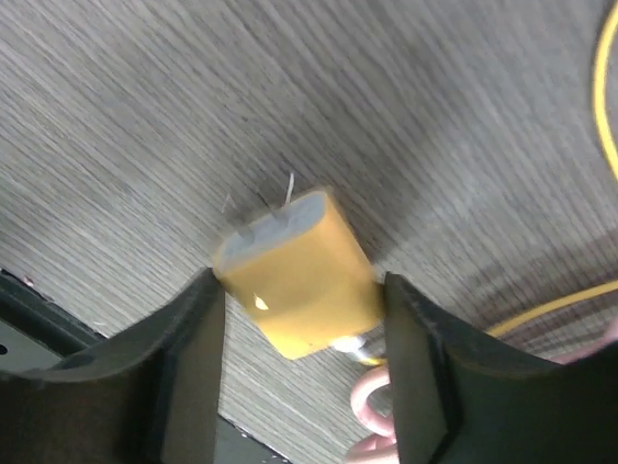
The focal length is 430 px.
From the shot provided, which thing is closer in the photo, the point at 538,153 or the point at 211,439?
the point at 211,439

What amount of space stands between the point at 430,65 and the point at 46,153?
0.124 meters

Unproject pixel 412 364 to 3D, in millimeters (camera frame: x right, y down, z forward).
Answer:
(23, 30, 96)

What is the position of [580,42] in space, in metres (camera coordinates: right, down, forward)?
(0.078, -0.055, 0.122)

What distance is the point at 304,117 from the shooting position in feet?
0.436

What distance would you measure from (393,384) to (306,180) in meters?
0.069

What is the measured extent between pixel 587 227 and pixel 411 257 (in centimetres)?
6.4

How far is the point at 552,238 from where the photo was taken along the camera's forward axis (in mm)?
154

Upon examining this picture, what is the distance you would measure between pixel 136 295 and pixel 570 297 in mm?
168

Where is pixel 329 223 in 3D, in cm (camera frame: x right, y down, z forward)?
(0.6, -0.3, 12.6)

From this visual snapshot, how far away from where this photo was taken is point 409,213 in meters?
0.149

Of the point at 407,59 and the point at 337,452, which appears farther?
the point at 337,452

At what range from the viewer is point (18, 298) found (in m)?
0.170

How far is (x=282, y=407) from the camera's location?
201 mm

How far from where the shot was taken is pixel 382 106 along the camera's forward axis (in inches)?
5.16

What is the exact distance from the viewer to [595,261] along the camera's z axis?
0.521ft

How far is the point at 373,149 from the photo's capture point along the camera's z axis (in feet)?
0.452

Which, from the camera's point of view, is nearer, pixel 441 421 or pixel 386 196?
pixel 441 421

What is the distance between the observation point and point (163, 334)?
0.091 metres

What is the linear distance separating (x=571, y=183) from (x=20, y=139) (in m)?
0.182

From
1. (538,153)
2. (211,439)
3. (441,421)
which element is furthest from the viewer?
(538,153)

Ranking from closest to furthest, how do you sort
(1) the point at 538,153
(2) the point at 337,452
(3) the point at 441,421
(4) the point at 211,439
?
(3) the point at 441,421 < (4) the point at 211,439 < (1) the point at 538,153 < (2) the point at 337,452

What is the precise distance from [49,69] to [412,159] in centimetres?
11.3
